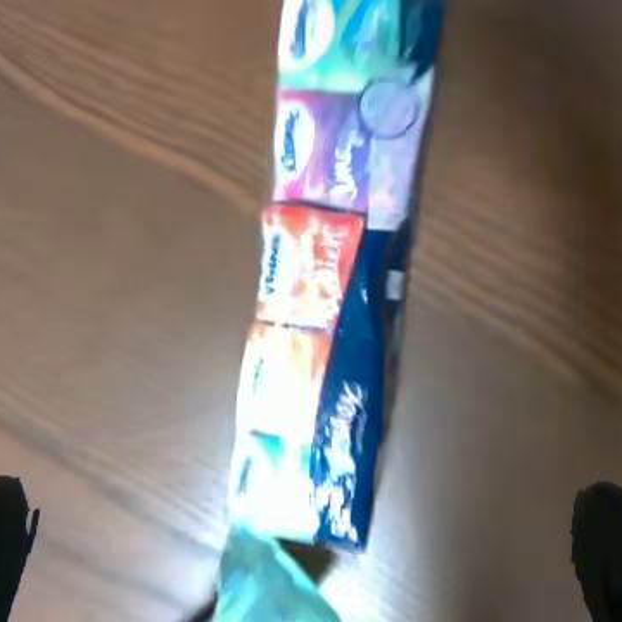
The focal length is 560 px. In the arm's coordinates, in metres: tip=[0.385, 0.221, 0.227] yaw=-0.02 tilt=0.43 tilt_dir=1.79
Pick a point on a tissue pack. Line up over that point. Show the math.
Tissue pack: pixel (323, 311)
Going straight down, the gripper lands at: (336, 372)
Offset right in the picture ~ -0.007 m
Offset up in the picture ~ 0.028 m
Picture right, in the arm's axes = (cos(yaw), sin(yaw)) = (cos(-0.02), sin(-0.02)) = (1.000, -0.020)
Picture up, in the arm's axes = (-sin(yaw), cos(yaw)) = (0.020, 1.000)
Move = offset right * picture right + offset up * picture up = -0.007 * (1.000, -0.020) + 0.028 * (0.020, 1.000) = (-0.006, 0.028) m
Target = tip + move = (0.385, 0.221) + (-0.006, 0.028) = (0.379, 0.249) m
Distance to move = sqrt((-0.006)**2 + 0.028**2) = 0.029 m
Lined up before moving (within 0.02 m)? 0.029 >= 0.02, so no
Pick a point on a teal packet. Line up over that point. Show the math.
Teal packet: pixel (261, 586)
Going straight down, the gripper lands at: (336, 372)
Offset right in the picture ~ -0.041 m
Offset up in the picture ~ -0.124 m
Picture right, in the arm's axes = (cos(yaw), sin(yaw)) = (cos(-0.02), sin(-0.02)) = (1.000, -0.020)
Picture up, in the arm's axes = (-sin(yaw), cos(yaw)) = (0.020, 1.000)
Move = offset right * picture right + offset up * picture up = -0.041 * (1.000, -0.020) + (-0.124) * (0.020, 1.000) = (-0.043, -0.123) m
Target = tip + move = (0.385, 0.221) + (-0.043, -0.123) = (0.342, 0.098) m
Distance to move = sqrt((-0.043)**2 + (-0.123)**2) = 0.130 m
Lined up before moving (within 0.02 m)? 0.130 >= 0.02, so no
